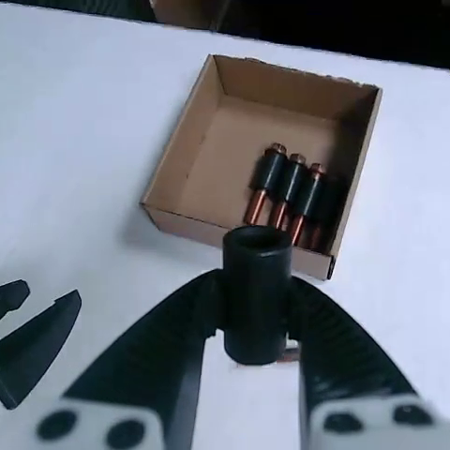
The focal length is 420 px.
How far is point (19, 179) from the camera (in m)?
0.37
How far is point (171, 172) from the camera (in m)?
0.34
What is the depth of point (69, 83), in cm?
40.9
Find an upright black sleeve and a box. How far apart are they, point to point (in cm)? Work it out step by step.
Upright black sleeve: pixel (256, 291), depth ≈ 12.3 cm
Box: pixel (187, 164), depth ≈ 36.6 cm
Offset in the image plane ≈ 9.9 cm
Depth offset = 36.6 − 12.3 = 24.3 cm
Distance = √(offset in the image plane² + depth offset²) = √(9.9² + 24.3²) = 26.2 cm
